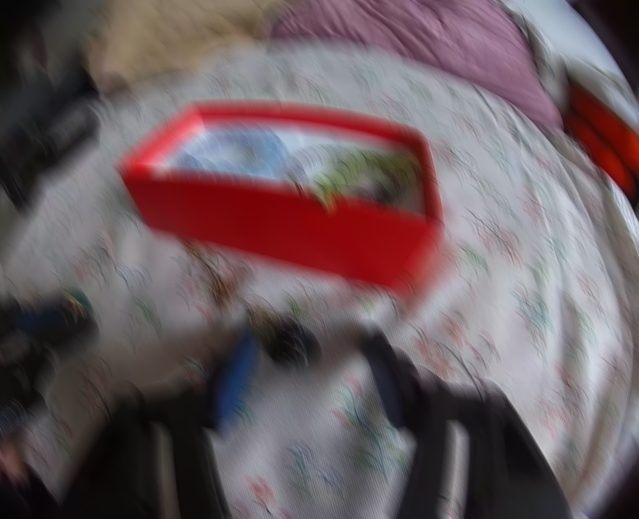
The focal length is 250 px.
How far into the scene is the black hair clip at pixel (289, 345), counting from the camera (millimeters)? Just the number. 111
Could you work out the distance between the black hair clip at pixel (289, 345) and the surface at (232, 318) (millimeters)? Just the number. 37
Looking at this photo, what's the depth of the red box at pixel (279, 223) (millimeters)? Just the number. 113
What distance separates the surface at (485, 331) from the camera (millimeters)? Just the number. 116
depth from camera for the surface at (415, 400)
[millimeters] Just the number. 67
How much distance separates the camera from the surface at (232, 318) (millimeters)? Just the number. 126
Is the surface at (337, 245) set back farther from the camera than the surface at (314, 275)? No.
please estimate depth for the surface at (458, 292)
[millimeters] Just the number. 129
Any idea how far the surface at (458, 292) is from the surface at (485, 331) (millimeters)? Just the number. 30
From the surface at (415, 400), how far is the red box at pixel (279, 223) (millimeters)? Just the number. 93
